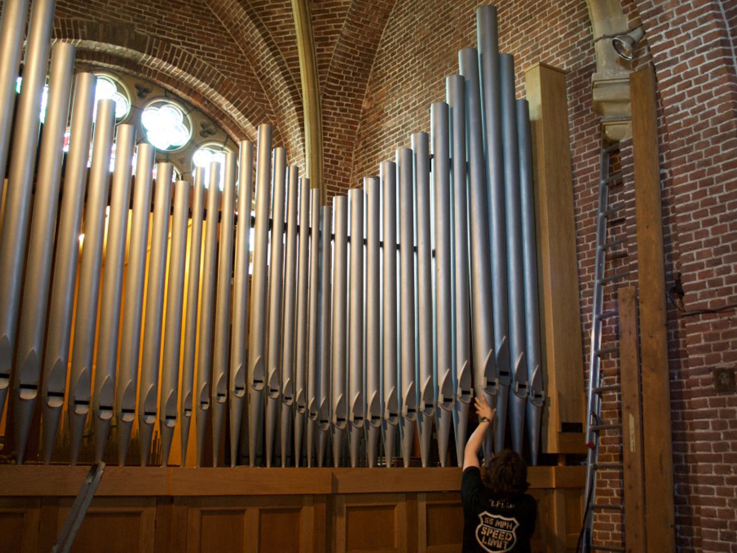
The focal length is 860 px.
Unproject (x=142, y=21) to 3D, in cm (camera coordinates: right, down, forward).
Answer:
(-317, -357, 1208)

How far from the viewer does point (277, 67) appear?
40.9 feet

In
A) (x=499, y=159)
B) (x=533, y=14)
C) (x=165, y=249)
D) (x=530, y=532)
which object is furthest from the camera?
(x=533, y=14)

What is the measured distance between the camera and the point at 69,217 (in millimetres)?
6197

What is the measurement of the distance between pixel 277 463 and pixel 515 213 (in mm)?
3212

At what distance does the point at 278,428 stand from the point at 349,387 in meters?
0.74

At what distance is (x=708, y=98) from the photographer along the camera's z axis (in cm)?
697

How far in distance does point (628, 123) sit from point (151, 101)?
707 cm

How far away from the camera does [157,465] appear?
643cm

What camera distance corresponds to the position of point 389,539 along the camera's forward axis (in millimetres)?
7116

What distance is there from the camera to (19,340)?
5.77m

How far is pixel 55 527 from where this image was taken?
225 inches

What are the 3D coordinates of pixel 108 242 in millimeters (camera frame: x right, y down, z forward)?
(-1947, -255, 6464)

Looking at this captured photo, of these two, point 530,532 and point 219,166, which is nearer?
point 530,532

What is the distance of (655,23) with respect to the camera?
7430mm

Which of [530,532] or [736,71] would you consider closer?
[530,532]

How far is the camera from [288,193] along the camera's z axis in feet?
25.7

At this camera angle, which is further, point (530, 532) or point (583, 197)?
point (583, 197)

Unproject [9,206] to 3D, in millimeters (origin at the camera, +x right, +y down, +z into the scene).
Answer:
(-2463, -484, 5930)

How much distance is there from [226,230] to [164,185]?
0.65m

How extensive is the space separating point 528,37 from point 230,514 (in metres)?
6.37

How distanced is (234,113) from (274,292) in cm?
603

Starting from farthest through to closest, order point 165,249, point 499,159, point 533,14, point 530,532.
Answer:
1. point 533,14
2. point 499,159
3. point 165,249
4. point 530,532
